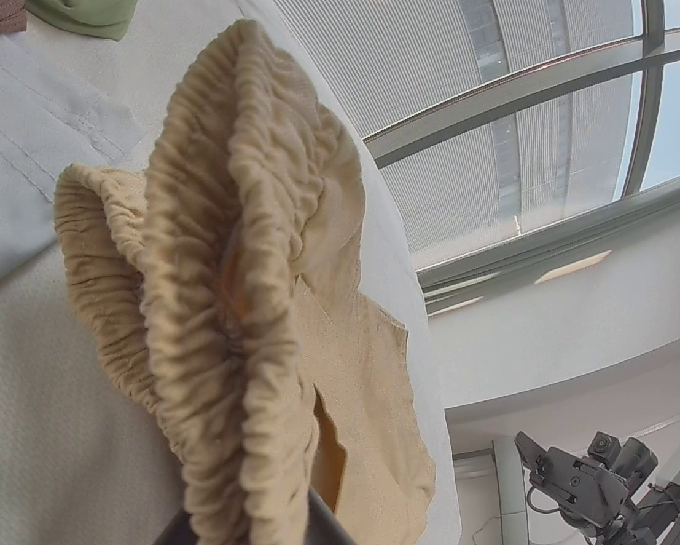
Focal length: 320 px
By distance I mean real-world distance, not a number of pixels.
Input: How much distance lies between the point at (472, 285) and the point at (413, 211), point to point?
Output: ~0.663 meters.
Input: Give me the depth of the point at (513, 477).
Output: ~1.827 meters.
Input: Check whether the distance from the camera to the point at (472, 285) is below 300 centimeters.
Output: Yes.
